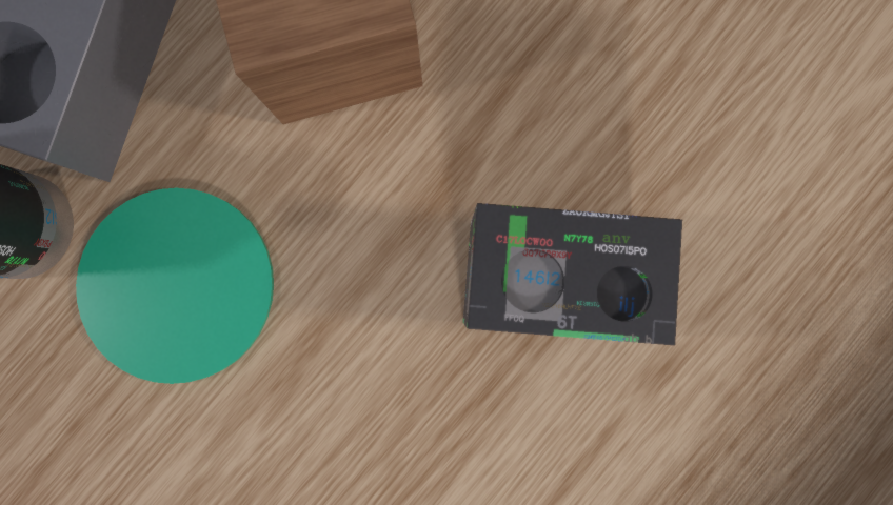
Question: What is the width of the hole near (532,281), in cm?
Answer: approx. 2.3 centimetres

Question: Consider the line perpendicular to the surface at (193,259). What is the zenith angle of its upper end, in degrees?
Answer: approx. 0°

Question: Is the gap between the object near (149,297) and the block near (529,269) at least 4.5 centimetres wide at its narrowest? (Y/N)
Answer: Y

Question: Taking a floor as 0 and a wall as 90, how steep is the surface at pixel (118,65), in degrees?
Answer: approx. 90°

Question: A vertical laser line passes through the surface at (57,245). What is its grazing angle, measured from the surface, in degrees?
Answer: approx. 0°

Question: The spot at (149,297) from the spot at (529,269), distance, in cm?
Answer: approx. 18.0 centimetres

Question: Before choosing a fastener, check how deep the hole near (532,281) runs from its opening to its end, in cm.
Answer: approx. 0.4 centimetres

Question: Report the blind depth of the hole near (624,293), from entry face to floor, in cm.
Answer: approx. 0.7 centimetres

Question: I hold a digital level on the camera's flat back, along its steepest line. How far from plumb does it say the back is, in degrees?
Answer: approx. 86°

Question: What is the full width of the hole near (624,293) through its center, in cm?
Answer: approx. 2.0 centimetres

